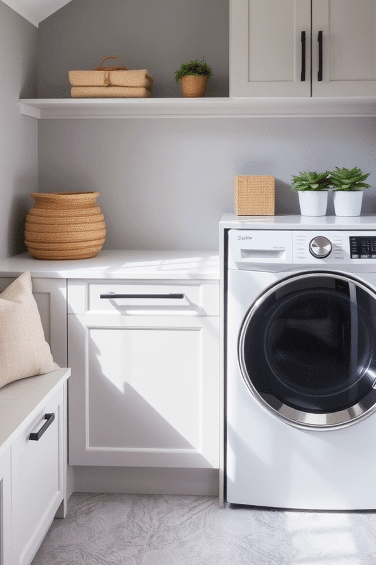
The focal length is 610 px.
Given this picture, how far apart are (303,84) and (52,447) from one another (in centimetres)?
170

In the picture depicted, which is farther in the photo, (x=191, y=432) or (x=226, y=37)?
(x=226, y=37)

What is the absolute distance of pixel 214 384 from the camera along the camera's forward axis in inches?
91.1

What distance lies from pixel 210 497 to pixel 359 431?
2.13 ft

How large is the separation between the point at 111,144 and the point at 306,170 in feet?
3.09

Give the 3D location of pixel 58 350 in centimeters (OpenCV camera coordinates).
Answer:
(-49, 25, 235)

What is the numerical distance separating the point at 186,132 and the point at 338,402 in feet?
4.71

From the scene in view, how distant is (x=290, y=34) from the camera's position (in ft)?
8.07

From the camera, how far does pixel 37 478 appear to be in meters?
1.91

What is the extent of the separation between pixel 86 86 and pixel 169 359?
126 cm

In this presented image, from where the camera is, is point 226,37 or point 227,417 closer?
point 227,417

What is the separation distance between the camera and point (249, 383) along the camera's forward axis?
7.27ft

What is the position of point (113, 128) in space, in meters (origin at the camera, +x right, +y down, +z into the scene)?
(-0.36, -0.74, 2.90)

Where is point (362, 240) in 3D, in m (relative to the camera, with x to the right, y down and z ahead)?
(0.62, -0.15, 2.12)

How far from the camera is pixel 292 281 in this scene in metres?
2.17

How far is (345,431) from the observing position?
2217mm

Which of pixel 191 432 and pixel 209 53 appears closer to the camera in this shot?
pixel 191 432

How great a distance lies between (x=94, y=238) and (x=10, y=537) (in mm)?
1300

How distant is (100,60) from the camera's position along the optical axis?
2.86 metres

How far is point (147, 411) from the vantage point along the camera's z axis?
2353 millimetres

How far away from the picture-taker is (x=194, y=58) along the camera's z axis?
2.84 metres
